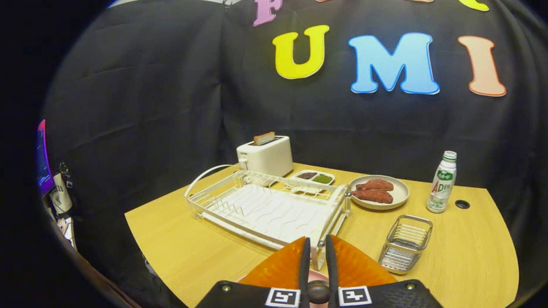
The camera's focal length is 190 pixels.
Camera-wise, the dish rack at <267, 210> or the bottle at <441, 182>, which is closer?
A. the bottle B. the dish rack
A.
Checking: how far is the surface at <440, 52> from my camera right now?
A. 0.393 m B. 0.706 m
A.
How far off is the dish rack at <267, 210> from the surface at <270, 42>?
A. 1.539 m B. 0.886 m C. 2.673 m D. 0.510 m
B.
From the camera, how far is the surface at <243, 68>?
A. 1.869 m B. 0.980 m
B.
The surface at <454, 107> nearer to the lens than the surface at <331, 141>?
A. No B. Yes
B.
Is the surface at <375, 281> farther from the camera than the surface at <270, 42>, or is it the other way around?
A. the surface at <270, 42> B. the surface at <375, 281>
A.
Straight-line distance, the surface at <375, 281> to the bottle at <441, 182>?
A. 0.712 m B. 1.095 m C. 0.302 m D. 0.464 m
D.
